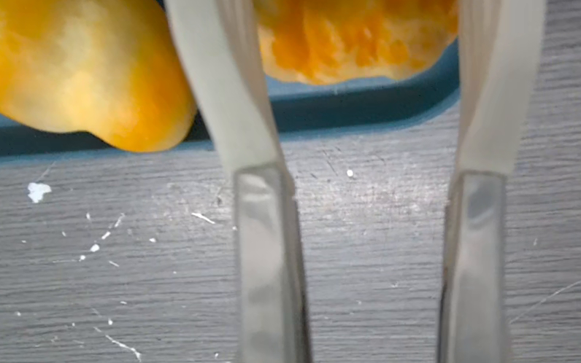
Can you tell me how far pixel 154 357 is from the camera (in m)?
0.24

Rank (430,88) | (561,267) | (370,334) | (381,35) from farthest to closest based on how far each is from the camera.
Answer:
(370,334), (561,267), (430,88), (381,35)

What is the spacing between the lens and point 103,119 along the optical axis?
0.15 m

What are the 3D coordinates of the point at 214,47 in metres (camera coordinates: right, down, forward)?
(-0.010, -0.018, 0.077)

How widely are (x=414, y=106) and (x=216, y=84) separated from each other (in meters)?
0.09

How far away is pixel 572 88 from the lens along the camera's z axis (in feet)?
0.48

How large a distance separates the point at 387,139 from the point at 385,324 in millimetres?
80

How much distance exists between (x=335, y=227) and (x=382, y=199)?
0.02 meters

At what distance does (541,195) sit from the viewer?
163 mm

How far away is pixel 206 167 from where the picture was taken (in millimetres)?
191

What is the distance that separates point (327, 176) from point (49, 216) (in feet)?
0.38

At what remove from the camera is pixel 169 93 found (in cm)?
15.1

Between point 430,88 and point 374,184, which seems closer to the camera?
point 430,88

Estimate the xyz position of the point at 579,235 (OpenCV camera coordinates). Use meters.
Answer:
(0.107, 0.018, 0.166)

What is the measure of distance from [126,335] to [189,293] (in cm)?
4.4

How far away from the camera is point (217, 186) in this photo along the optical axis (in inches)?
7.64

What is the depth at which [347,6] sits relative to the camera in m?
0.11

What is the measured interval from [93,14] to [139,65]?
1.5 cm

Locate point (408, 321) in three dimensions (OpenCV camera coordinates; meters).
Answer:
(0.051, 0.056, 0.200)

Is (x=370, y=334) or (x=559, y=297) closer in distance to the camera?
(x=559, y=297)

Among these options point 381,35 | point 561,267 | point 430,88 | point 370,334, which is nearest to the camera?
point 381,35

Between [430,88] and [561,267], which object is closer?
[430,88]

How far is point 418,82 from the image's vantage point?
15.4 centimetres
